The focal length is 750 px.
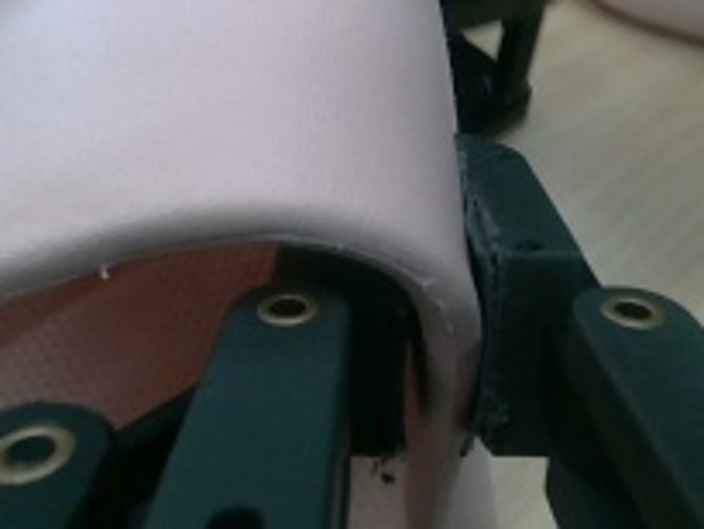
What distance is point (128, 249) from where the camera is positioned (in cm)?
7.8

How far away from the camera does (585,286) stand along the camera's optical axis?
0.279ft

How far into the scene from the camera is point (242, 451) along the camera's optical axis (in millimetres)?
60

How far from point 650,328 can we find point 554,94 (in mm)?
298

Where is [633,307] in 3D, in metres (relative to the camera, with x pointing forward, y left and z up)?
(0.079, -0.030, -0.005)

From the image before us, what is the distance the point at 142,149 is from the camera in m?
0.082

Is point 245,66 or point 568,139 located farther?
point 568,139

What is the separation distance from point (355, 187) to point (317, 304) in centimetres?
1.3

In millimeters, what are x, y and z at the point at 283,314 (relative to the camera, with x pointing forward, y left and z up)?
(82, 7, -5)

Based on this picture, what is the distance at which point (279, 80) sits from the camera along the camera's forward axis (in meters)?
0.087

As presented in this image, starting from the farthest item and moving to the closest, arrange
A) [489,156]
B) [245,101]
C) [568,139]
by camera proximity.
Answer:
[568,139], [489,156], [245,101]

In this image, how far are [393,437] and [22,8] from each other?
0.246 ft

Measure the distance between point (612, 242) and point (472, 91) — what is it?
91 mm

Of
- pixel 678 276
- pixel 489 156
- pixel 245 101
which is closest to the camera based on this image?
pixel 245 101

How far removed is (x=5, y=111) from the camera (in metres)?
0.089

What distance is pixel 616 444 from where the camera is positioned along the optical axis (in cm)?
6.7

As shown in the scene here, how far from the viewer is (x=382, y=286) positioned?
86mm

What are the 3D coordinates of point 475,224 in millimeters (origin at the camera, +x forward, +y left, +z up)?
(94, -16, 5)

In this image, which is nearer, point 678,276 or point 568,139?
point 678,276

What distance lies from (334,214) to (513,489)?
190 millimetres

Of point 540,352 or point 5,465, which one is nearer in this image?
point 5,465

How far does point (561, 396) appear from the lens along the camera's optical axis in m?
0.084

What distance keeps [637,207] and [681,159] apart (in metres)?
0.040
